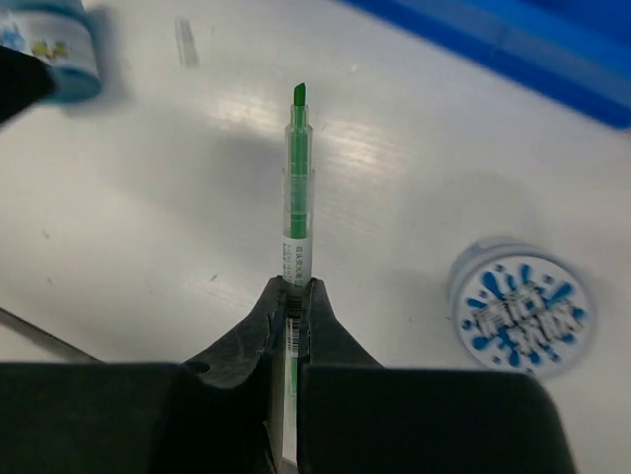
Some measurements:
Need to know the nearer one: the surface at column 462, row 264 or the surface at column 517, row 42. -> Going with the surface at column 517, row 42.
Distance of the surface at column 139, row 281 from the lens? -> 33.8 centimeters.
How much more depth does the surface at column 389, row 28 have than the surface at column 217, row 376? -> By about 20.0 centimeters.
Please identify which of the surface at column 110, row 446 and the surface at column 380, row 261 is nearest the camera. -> The surface at column 110, row 446, it seems.
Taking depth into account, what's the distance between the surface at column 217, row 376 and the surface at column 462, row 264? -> About 22.8 centimeters, straight-line.
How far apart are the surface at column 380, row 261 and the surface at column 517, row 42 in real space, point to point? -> About 14.7 centimeters apart.
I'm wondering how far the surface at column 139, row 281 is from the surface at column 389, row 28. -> 26.1 centimeters or so.
